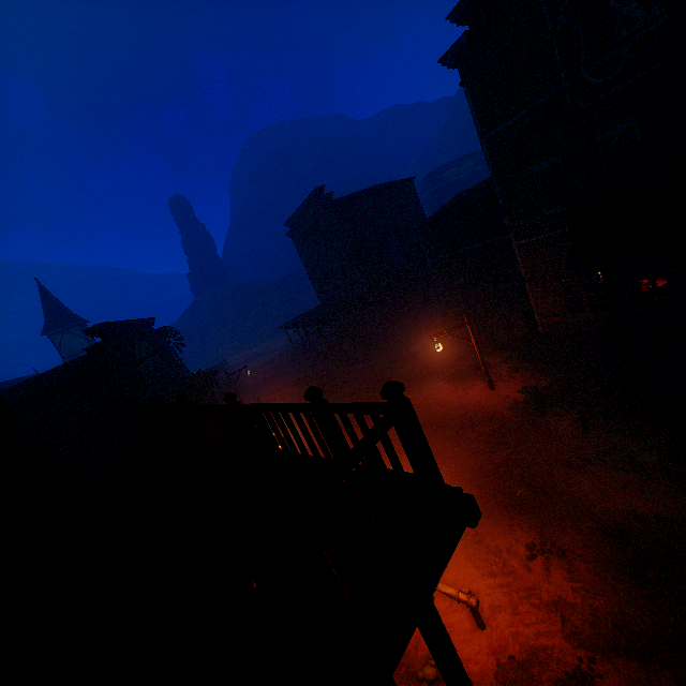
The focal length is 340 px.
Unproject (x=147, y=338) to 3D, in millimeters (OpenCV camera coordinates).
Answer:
(-12235, -302, 21453)

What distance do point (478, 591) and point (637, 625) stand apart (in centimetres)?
249

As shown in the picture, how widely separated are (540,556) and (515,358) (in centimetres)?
960

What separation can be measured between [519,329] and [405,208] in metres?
16.3

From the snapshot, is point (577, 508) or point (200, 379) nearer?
point (577, 508)

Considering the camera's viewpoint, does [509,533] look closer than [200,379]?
Yes

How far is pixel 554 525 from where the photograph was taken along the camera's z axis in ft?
24.7

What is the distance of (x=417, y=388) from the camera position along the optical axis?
1706 cm

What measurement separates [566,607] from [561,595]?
221mm

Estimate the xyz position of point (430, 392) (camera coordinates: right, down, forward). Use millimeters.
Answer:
(4075, 2325, 16000)

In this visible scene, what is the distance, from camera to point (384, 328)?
90.5ft

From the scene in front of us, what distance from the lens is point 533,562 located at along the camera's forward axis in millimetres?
6992

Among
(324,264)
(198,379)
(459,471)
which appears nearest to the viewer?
(459,471)

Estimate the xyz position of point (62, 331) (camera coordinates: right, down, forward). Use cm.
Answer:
(-3269, -131, 4000)

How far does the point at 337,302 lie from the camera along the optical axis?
3084cm

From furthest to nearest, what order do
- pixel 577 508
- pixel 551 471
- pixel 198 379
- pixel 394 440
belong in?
pixel 198 379, pixel 394 440, pixel 551 471, pixel 577 508

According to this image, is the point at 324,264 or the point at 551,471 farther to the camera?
the point at 324,264

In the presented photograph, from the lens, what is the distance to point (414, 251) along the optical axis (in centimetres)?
2636

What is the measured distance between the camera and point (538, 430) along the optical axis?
10.6 meters

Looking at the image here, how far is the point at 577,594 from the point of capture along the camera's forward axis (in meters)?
6.15

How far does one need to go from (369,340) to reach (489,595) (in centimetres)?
2095

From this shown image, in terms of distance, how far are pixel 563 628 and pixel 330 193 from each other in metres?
25.3

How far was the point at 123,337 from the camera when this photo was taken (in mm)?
17859
